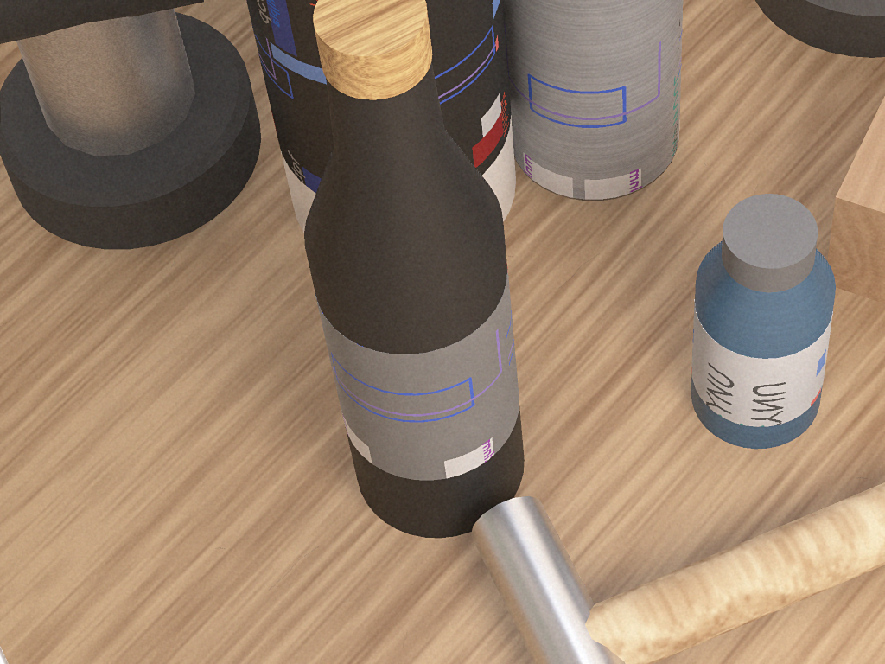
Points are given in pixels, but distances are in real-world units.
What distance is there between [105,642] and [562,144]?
24.5 centimetres

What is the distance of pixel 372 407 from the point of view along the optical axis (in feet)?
2.10

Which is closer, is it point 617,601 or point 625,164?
point 617,601

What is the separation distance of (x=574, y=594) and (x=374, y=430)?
3.33 inches

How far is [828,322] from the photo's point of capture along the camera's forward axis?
669 mm

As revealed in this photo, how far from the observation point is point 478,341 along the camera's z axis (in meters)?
0.62

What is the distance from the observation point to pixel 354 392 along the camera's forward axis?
0.64 m

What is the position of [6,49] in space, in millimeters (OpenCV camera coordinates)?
(-183, -119, 851)

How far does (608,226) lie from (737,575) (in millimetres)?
169

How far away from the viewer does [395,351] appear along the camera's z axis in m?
0.61

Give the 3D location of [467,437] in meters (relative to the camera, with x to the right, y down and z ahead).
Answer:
(0.008, 0.034, 0.655)

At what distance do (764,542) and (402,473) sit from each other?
12.1 centimetres

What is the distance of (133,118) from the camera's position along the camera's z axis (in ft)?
2.47

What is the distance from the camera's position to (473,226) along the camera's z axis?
0.59 meters

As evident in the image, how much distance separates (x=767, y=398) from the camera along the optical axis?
0.69 metres

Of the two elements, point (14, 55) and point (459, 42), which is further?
point (14, 55)

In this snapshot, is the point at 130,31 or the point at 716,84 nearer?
the point at 130,31
